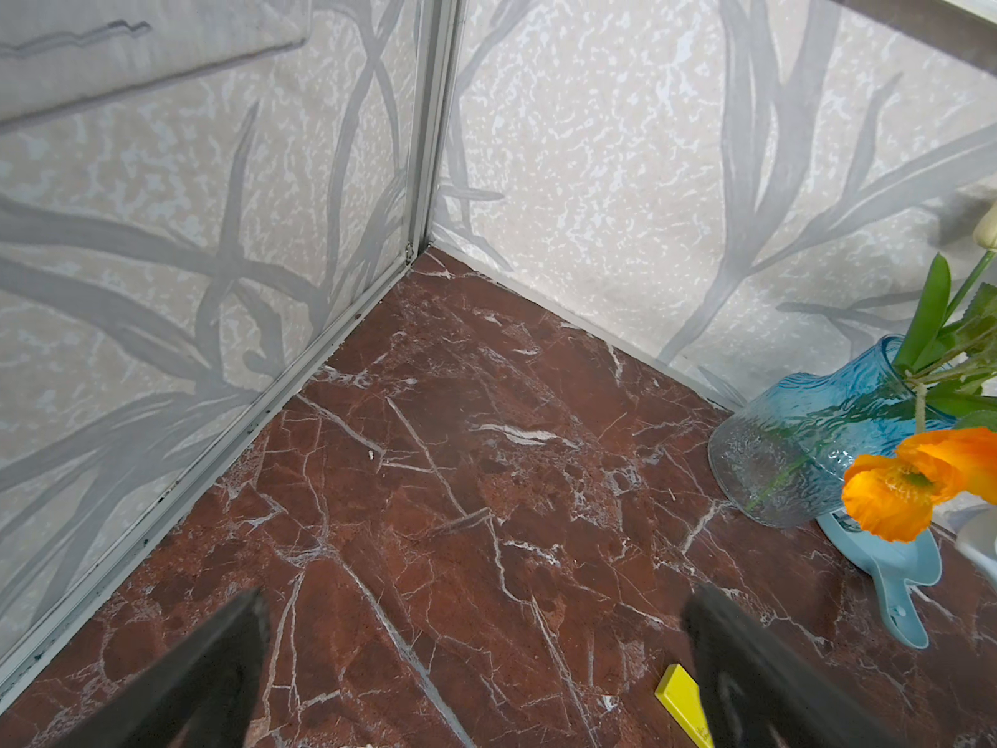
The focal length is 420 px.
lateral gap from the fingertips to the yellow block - right: 0.167 meters
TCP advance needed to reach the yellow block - 0.136 meters
